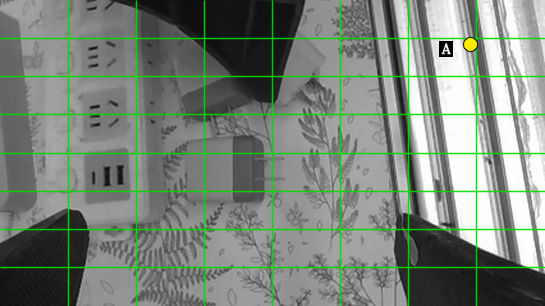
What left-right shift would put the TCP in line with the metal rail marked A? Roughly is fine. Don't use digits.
fourteen centimetres right
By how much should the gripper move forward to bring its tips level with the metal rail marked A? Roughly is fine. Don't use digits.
seventeen centimetres
